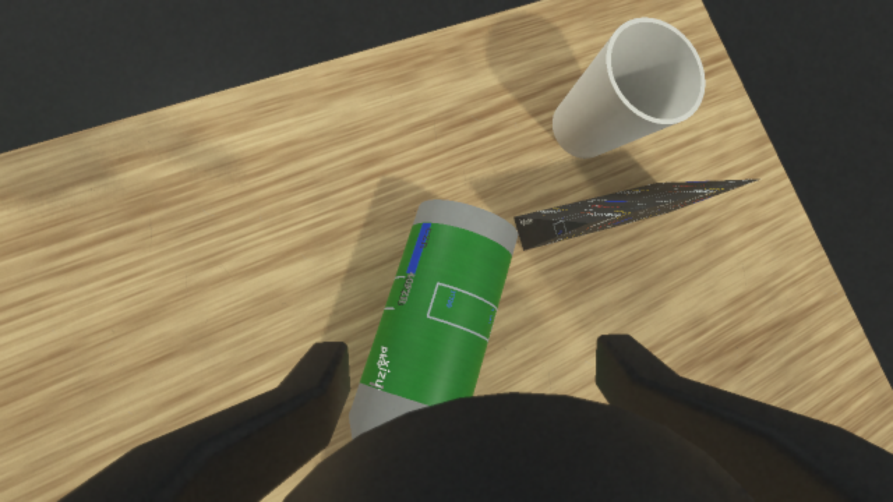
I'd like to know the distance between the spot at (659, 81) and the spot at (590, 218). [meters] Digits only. 0.125
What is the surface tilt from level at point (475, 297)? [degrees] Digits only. 17
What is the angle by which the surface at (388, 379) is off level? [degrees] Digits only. 42
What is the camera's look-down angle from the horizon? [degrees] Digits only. 71
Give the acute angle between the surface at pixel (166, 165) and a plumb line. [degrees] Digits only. 90
